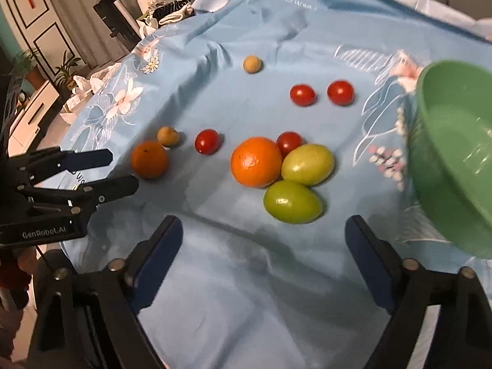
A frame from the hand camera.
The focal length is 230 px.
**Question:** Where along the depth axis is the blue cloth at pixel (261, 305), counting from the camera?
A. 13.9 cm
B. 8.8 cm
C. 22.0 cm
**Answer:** A

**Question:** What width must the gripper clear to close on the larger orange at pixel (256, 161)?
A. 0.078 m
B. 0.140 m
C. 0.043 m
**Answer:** C

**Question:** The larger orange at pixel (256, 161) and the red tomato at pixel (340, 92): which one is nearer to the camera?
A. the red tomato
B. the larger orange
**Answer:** B

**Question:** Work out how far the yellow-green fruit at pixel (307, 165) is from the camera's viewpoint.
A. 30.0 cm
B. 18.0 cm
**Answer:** B

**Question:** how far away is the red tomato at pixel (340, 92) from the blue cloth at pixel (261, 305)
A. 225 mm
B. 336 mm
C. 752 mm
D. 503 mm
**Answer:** A

